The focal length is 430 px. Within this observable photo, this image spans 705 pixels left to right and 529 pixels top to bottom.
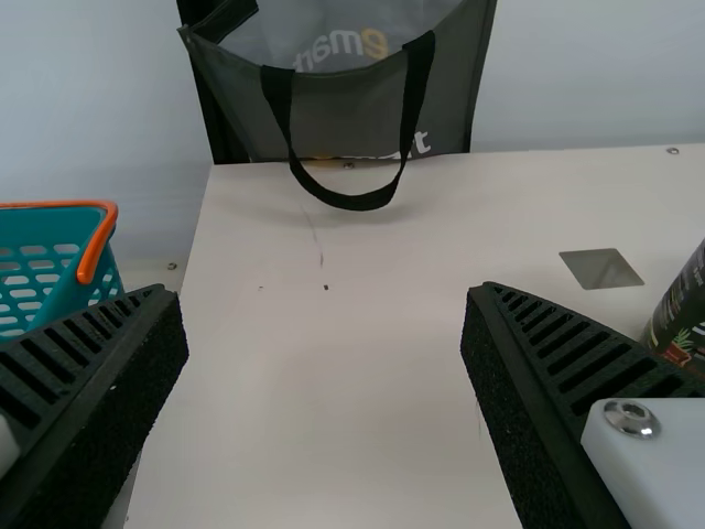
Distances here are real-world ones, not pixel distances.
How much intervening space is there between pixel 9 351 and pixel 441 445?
0.259m

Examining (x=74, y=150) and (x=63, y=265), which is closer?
(x=63, y=265)

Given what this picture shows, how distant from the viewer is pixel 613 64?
71.3cm

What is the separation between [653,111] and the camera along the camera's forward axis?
78.0 centimetres

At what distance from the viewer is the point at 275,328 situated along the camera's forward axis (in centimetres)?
35.3

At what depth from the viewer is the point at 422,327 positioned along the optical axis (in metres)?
0.355

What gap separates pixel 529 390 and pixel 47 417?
0.278ft

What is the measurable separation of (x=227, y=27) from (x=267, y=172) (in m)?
0.188

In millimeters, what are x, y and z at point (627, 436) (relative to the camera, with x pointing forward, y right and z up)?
(62, 40, -26)

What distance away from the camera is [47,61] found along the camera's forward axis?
0.606 metres

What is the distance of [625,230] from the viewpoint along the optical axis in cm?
45.1

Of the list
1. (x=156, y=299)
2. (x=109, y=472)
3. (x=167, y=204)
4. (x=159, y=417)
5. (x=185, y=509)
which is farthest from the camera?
(x=167, y=204)

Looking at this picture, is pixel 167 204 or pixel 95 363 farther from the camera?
pixel 167 204

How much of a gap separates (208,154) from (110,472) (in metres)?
0.710

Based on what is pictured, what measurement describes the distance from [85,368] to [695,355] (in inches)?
12.96

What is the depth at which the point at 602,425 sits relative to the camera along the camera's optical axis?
64 mm

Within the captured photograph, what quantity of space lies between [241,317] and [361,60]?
0.421 metres

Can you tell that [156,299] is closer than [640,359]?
No

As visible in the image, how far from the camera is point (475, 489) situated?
0.864 ft

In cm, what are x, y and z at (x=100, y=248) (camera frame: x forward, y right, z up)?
(33.3, -19.7, 0.7)

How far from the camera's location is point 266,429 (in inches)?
11.42

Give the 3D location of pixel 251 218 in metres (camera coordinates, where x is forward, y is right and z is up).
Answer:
(0.459, -0.108, 0.042)

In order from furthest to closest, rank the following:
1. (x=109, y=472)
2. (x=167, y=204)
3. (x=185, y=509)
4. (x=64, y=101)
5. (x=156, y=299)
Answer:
(x=167, y=204) → (x=64, y=101) → (x=185, y=509) → (x=156, y=299) → (x=109, y=472)
